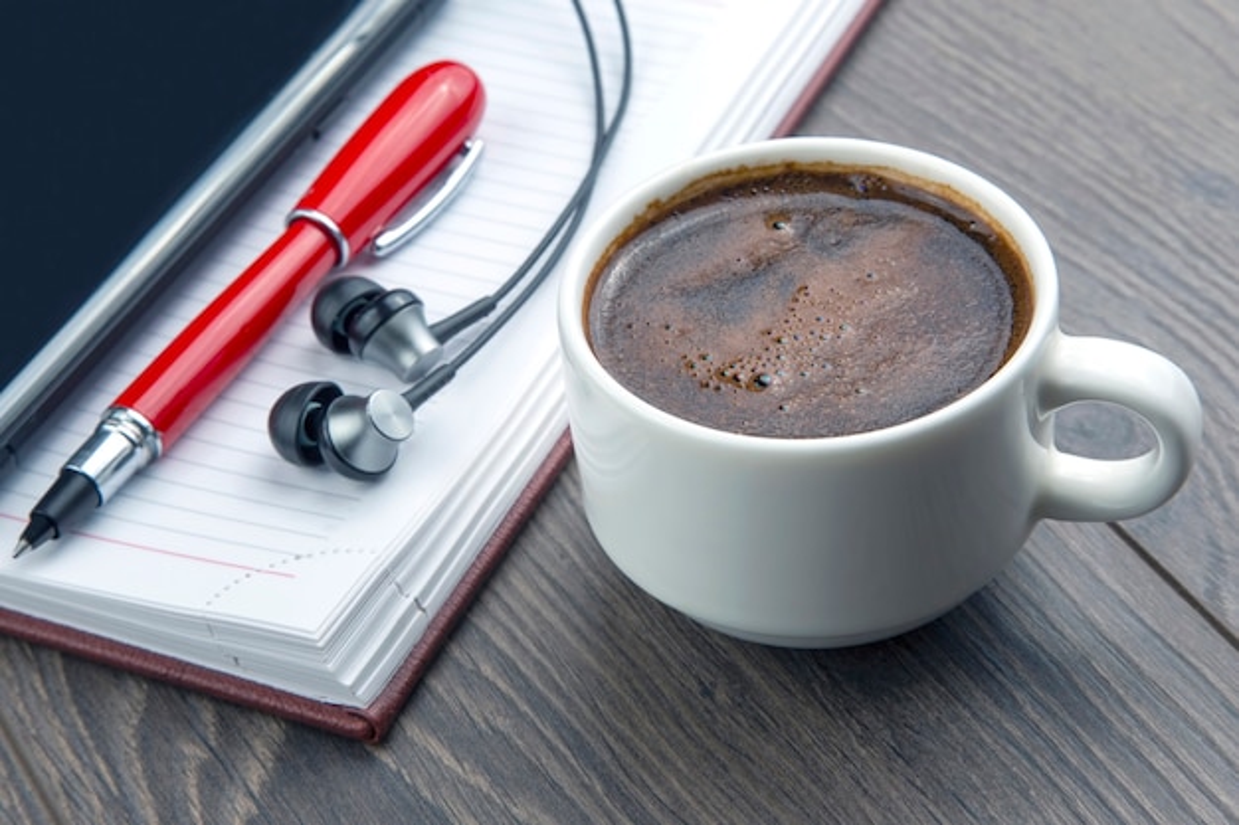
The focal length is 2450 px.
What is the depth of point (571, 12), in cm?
50.4
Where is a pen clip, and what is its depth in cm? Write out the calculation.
Position in the image: (430, 202)
Edges: (377, 256), (481, 143)
Size in the image = √((481 - 377)² + (256 - 143)²) = 154 px
True size ≈ 2.9 cm
Distance from the camera = focal length × true size / size in the image = 2450 × 2.9 / 154 = 46.1 cm
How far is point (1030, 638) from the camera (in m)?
0.388
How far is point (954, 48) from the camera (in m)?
0.493
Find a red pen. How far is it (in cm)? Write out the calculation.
Position in the image: (272, 287)
Edges: (14, 556), (474, 74)
Size in the image = √((474 - 14)² + (556 - 74)²) = 666 px
True size ≈ 12.2 cm
Distance from the camera = focal length × true size / size in the image = 2450 × 12.2 / 666 = 44.9 cm
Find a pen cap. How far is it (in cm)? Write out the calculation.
Position in the image: (396, 151)
Edges: (331, 222), (472, 72)
Size in the image = √((472 - 331)² + (222 - 72)²) = 206 px
True size ≈ 3.9 cm
Distance from the camera = focal length × true size / size in the image = 2450 × 3.9 / 206 = 46.4 cm
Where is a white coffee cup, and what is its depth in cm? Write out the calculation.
Position in the image: (867, 483)
Edges: (582, 483), (1200, 424)
Size in the image = √((1200 - 582)² + (483 - 424)²) = 621 px
True size ≈ 9.2 cm
Distance from the camera = focal length × true size / size in the image = 2450 × 9.2 / 621 = 36.3 cm
